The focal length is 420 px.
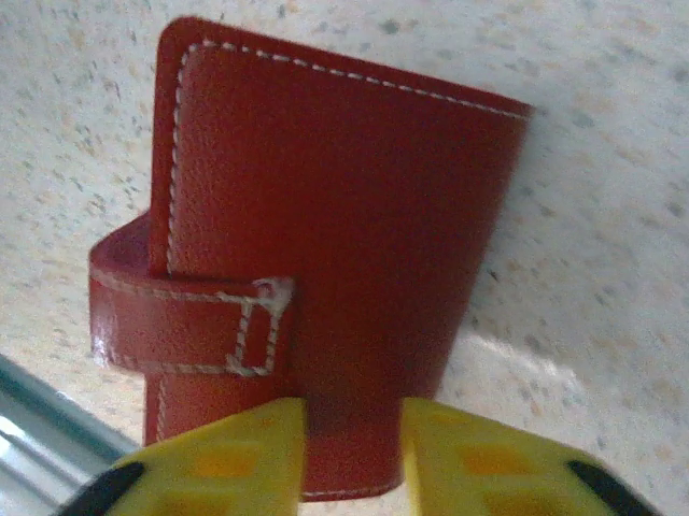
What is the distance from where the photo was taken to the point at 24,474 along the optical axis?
0.24 m

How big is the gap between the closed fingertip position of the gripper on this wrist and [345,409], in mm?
3

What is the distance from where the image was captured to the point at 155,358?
7.7cm

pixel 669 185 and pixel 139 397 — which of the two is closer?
pixel 669 185

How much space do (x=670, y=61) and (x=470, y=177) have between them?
4.7cm

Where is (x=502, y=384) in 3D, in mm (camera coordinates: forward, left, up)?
(116, -43, -34)

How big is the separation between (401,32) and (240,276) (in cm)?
7.1

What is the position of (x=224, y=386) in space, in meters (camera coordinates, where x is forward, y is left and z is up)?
(0.083, 0.024, -0.024)

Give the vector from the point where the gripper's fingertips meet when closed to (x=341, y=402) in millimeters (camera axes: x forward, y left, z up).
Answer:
(0, 2, 3)

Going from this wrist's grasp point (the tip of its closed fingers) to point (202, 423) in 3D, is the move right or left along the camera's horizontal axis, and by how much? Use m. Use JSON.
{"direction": "left", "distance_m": 0.031}

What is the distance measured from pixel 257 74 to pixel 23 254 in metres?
0.18

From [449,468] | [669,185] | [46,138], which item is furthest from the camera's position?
[46,138]

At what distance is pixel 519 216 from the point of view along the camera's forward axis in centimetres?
10.2

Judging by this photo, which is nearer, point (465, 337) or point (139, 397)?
point (465, 337)

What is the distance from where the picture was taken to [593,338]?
10.3cm

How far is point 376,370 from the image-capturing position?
9.3 centimetres

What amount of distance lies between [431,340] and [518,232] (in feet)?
0.11

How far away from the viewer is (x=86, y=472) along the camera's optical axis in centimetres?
22.0

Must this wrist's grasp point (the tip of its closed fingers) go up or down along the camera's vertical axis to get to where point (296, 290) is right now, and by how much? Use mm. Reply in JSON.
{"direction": "up", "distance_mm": 29}

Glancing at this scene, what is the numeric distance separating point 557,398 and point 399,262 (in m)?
0.06

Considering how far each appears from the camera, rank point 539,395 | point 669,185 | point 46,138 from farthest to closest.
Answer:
point 46,138, point 539,395, point 669,185

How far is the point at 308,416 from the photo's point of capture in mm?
94

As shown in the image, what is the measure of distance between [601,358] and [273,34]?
0.12m

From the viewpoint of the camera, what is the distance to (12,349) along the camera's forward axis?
21.2cm

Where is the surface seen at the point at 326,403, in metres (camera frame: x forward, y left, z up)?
(0.093, 0.004, -0.031)

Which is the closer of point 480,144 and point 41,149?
point 480,144

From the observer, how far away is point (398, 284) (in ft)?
0.28
